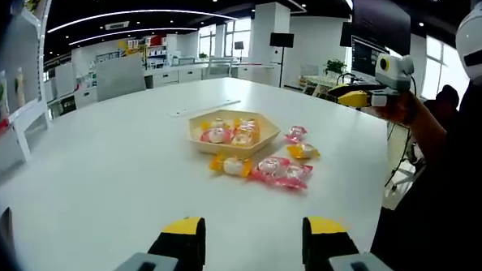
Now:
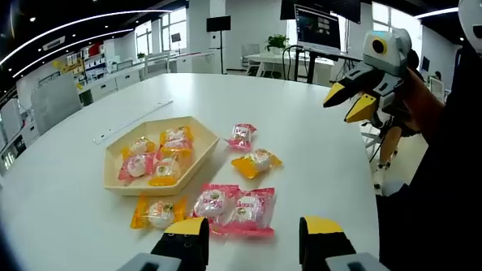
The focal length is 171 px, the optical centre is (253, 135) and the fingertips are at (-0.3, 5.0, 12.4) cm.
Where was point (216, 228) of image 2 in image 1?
[270, 179]
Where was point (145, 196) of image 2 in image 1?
[222, 153]
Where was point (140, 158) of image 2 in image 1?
[221, 130]
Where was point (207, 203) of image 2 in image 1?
[268, 163]
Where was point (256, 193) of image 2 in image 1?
[300, 166]
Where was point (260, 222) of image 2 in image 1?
[301, 180]
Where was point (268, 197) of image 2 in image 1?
[307, 170]
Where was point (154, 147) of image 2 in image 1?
[229, 127]
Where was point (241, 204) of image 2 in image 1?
[290, 167]
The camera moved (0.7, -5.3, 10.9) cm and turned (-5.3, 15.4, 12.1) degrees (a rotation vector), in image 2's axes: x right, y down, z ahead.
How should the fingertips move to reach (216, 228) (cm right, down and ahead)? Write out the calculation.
Match in image 1: (270, 179)
Lens distortion: too large to triangulate
Depth by eye ≈ 15.6 cm
Right of the camera ≈ -3.9 cm
Down from the camera ≈ 9.7 cm
Offset = (right, down, depth) - fingertips = (-3.9, 9.7, 15.6) - (-0.3, 5.0, 12.4) = (-3.6, 4.7, 3.2) cm
Between the fingers? no
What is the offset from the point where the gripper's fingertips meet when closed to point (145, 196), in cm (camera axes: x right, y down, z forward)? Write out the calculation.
Match in image 1: (222, 153)
Lens distortion: too large to triangulate
Depth by eye ≈ 17.3 cm
Right of the camera ≈ -13.5 cm
Down from the camera ≈ 7.7 cm
Offset = (right, down, depth) - fingertips = (-13.5, 7.7, 17.3) - (-0.3, 5.0, 12.4) = (-13.2, 2.7, 4.9) cm
Between the fingers? no
